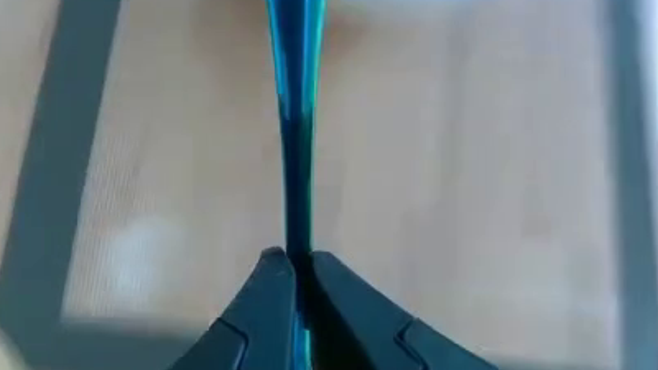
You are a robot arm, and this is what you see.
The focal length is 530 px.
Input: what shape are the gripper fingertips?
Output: Tapered, narrowing toward the tips
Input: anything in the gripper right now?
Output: Yes, a shiny blue-green metallic utensil handle
Input: What's the straight distance from the point at x=382, y=360 over to the thin blue utensil seen at x=295, y=45?
Output: 2.0 inches
Input: Camera-to-thin blue utensil seen at x=295, y=45 range?
Output: 3.4 inches
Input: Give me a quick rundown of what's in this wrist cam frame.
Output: Two dark gripper fingers come in from the bottom and close on a thin, shiny blue-green metallic item that runs up out of the top of the frame. Behind it is a blurry light beige surface with a grey border. There's a pale, out-of-focus patch at the top edge.
